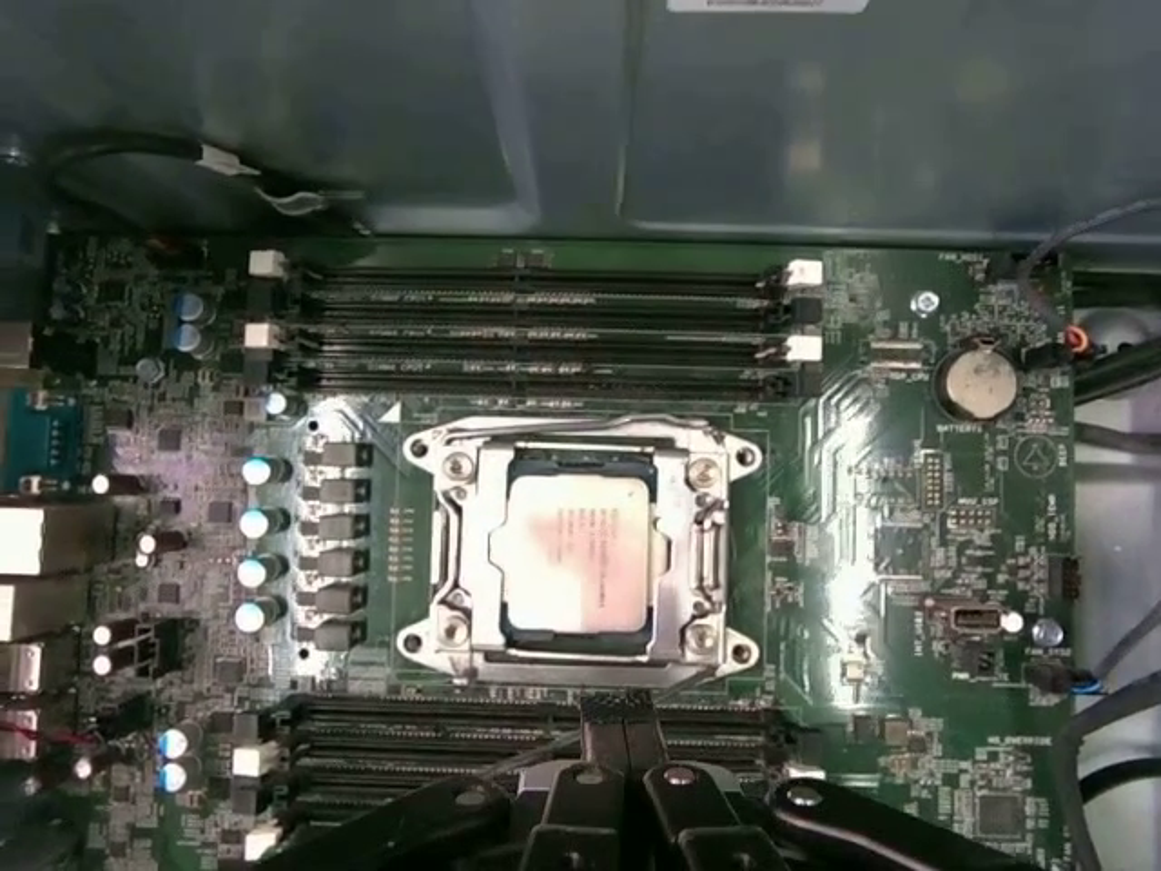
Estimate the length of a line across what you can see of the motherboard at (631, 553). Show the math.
Real size ≈ 28.3 cm
Edges: (87, 553), (1071, 553)
Size in pixels = 1071 - 87 = 984 px
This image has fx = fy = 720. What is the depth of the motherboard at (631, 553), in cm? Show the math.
Distance = focal length * real size / size in pixels = 720 * 28.3 / 984 = 20.7 cm
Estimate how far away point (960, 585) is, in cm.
20.6
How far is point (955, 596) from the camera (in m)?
0.21
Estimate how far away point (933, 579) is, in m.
0.20
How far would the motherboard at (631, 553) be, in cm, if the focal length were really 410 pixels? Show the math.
Distance = focal length * real size / size in pixels = 410 * 28.3 / 984 = 11.8 cm
